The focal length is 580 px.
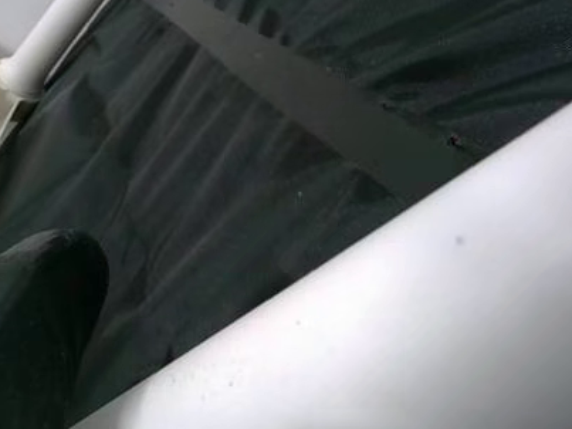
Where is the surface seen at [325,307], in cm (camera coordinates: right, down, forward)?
(0.5, 1.1, 7.3)

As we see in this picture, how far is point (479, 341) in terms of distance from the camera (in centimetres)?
6.5

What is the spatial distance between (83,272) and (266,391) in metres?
0.034

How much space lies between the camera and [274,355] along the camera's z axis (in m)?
0.072

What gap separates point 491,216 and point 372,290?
0.053 ft

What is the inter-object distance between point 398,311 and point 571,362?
1.8cm

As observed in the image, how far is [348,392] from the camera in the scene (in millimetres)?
68

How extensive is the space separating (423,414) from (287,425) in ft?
0.050

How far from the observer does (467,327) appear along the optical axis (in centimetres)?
6.6

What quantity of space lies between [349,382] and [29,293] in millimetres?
40

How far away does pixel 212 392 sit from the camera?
71 mm

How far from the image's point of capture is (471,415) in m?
0.065

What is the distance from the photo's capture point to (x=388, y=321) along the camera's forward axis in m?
0.070

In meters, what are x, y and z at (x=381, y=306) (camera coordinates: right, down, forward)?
(0.011, 0.011, 0.071)

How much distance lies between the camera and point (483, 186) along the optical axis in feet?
0.237

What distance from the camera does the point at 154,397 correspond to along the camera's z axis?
7.6 cm

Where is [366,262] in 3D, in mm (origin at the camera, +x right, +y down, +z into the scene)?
(10, 6, 75)
